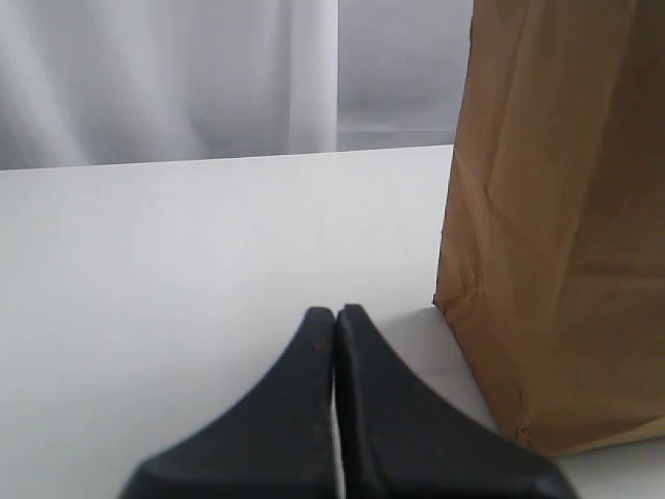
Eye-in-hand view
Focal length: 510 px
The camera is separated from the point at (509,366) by 28.9cm.
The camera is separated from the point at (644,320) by 24.3cm.
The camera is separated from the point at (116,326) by 39.4cm.
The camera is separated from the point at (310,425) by 6.8cm.
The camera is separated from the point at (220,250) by 47.4cm.
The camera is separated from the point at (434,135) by 73.3cm.
